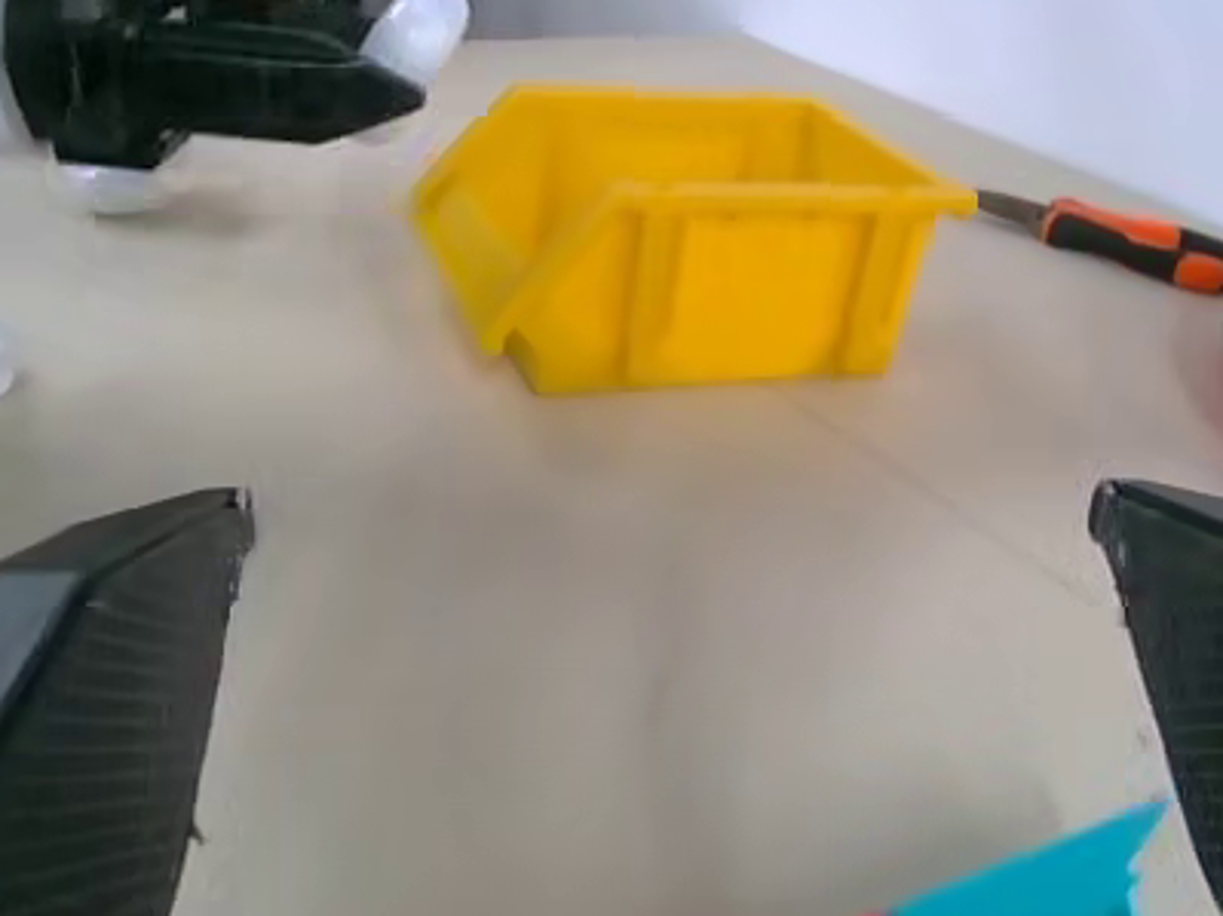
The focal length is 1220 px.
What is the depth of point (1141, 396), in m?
0.508
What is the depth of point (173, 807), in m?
0.084
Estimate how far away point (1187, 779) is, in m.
0.087
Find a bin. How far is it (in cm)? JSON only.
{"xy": [623, 237], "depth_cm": 40.3}
